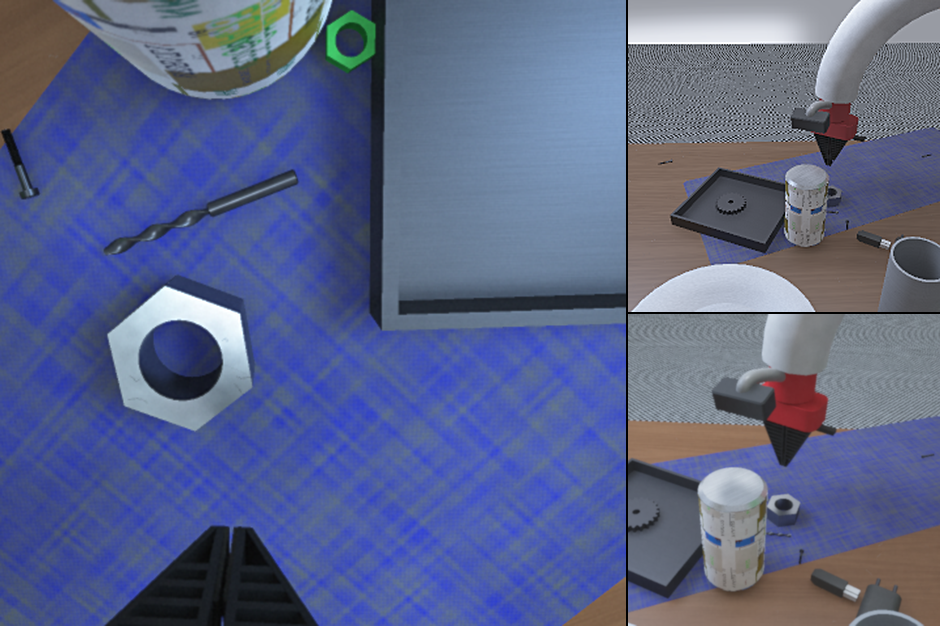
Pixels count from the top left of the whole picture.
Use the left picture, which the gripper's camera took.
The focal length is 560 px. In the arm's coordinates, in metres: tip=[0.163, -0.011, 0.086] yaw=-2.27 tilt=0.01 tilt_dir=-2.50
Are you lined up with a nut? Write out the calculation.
Nut: at (172, 388)
Where the gripper would land: (245, 439)
Offset right in the picture ~ -0.021 m
Offset up in the picture ~ 0.022 m
Picture right, in the arm's axes = (cos(yaw), sin(yaw)) = (cos(-2.27), sin(-2.27)) = (-0.644, -0.765)
Picture up, in the arm's axes = (-sin(yaw), cos(yaw)) = (0.765, -0.644)
Move = offset right * picture right + offset up * picture up = -0.021 * (-0.644, -0.765) + 0.022 * (0.765, -0.644) = (0.030, 0.002) m
Target = tip + move = (0.163, -0.011) + (0.030, 0.002) = (0.193, -0.009) m
Distance to move = sqrt(0.030**2 + 0.002**2) = 0.030 m
Lined up (within 0.02 m)? 0.030 >= 0.02, so no
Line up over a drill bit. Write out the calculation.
Drill bit: at (210, 209)
Where the gripper would land: (245, 439)
Offset right in the picture ~ -0.010 m
Offset up in the picture ~ 0.076 m
Picture right, in the arm's axes = (cos(yaw), sin(yaw)) = (cos(-2.27), sin(-2.27)) = (-0.644, -0.765)
Picture up, in the arm's axes = (-sin(yaw), cos(yaw)) = (0.765, -0.644)
Move = offset right * picture right + offset up * picture up = -0.010 * (-0.644, -0.765) + 0.076 * (0.765, -0.644) = (0.065, -0.041) m
Target = tip + move = (0.163, -0.011) + (0.065, -0.041) = (0.228, -0.052) m
Distance to move = sqrt(0.065**2 + (-0.041)**2) = 0.077 m
Lined up already (within 0.02 m)? 0.077 >= 0.02, so no
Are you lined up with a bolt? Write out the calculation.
Bolt: at (19, 167)
Where the gripper would land: (245, 439)
Offset right in the picture ~ -0.067 m
Offset up in the picture ~ 0.087 m
Picture right, in the arm's axes = (cos(yaw), sin(yaw)) = (cos(-2.27), sin(-2.27)) = (-0.644, -0.765)
Picture up, in the arm's axes = (-sin(yaw), cos(yaw)) = (0.765, -0.644)
Move = offset right * picture right + offset up * picture up = -0.067 * (-0.644, -0.765) + 0.087 * (0.765, -0.644) = (0.110, -0.005) m
Target = tip + move = (0.163, -0.011) + (0.110, -0.005) = (0.273, -0.016) m
Distance to move = sqrt(0.110**2 + (-0.005)**2) = 0.110 m
Lined up (within 0.02 m)? 0.110 >= 0.02, so no
